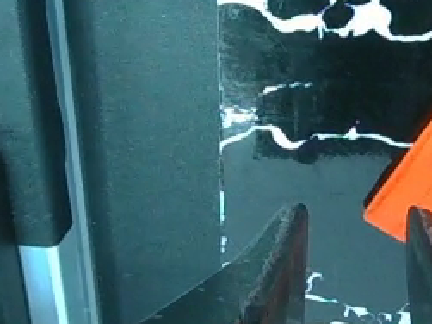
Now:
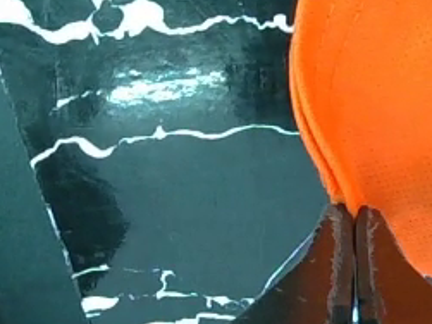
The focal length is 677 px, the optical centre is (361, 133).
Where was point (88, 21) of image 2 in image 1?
[319, 15]
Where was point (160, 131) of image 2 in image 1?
[353, 132]
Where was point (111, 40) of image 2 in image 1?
[334, 36]
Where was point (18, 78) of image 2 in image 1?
[234, 59]
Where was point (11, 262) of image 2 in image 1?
[152, 244]
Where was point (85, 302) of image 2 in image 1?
hidden
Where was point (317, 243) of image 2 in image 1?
on the gripper
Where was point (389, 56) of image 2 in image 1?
out of view
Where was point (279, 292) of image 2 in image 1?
on the gripper
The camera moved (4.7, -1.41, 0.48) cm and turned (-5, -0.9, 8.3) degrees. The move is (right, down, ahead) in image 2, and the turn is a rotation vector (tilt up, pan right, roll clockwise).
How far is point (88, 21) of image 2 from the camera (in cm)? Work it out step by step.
Match in image 1: (319, 15)
Lens distortion: small
With the camera's turn undone = (319, 15) rotated by (5, 0.9, -8.3) degrees = (308, -40)
Disparity in x = 308 − 88 = 220 px
Pixels from centre = 308 − 361 = -53 px
Depth = (focal length × move right − pixels from centre × move ahead) / disparity = (677 × 4.7 − (-53) × 0.48) / 220 = (3181.9 − (-25.44)) / 220 = 3207.34 / 220 = 14.6 cm
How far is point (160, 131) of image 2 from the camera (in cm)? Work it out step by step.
Match in image 1: (353, 132)
Lens distortion: small
With the camera's turn undone = (353, 132) rotated by (5, 0.9, -8.3) degrees = (359, 73)
Disparity in x = 359 − 160 = 199 px
Pixels from centre = 359 − 361 = -2 px
Depth = (focal length × move right − pixels from centre × move ahead) / disparity = (677 × 4.7 − (-2) × 0.48) / 199 = (3181.9 − (-0.96)) / 199 = 3182.86 / 199 = 16.0 cm
